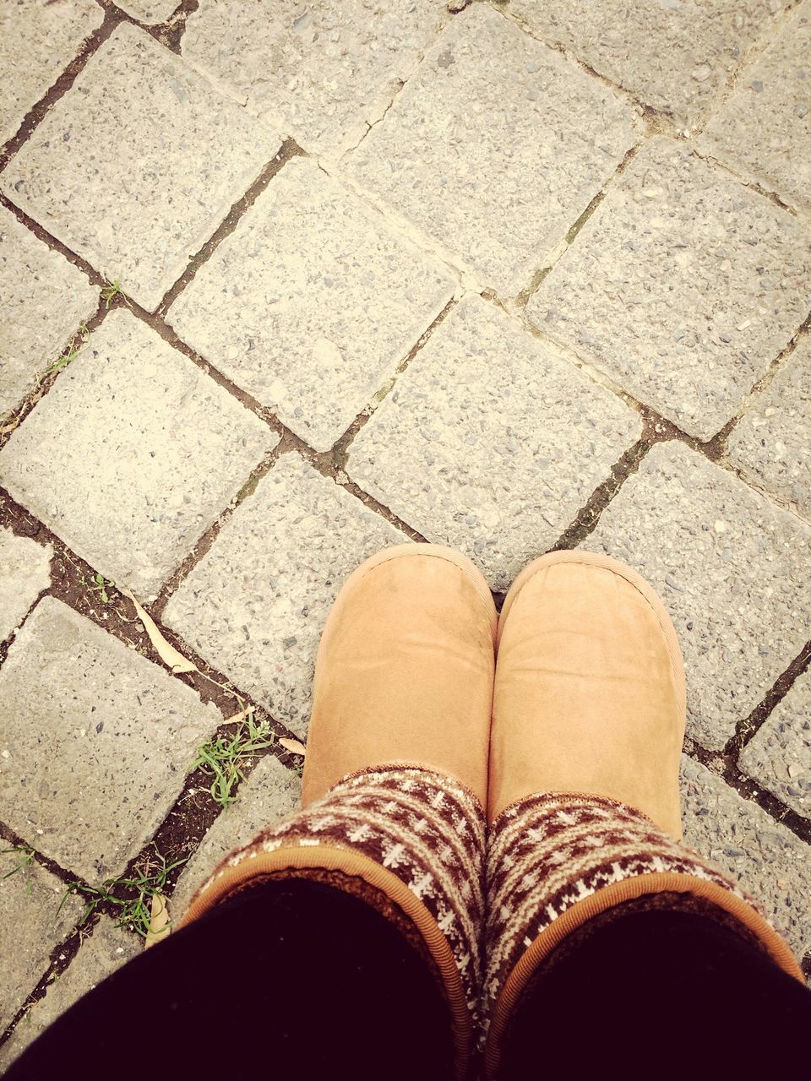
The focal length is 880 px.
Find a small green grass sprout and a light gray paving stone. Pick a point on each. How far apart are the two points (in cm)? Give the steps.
Small green grass sprout: pixel (231, 756), depth ≈ 56.9 cm
Light gray paving stone: pixel (490, 441), depth ≈ 57.0 cm
Offset in the image plane ≈ 26.4 cm
Depth offset = 57.0 − 56.9 = 0.1 cm
Distance = √(offset in the image plane² + depth offset²) = √(26.4² + 0.1²) = 26.4 cm
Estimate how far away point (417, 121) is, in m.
0.577
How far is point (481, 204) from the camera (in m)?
0.574
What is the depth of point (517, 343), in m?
0.573
